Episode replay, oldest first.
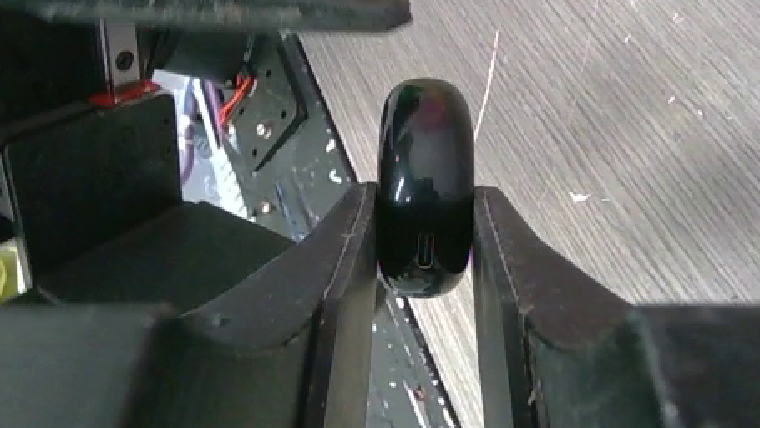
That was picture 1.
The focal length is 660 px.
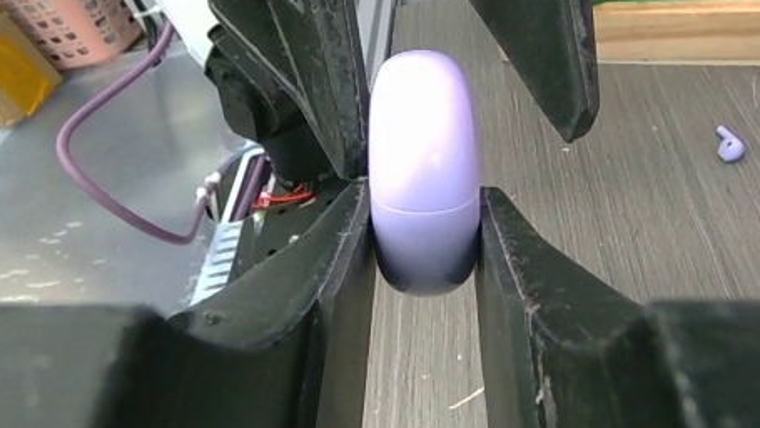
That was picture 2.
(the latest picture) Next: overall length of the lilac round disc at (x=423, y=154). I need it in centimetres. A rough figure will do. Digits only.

5

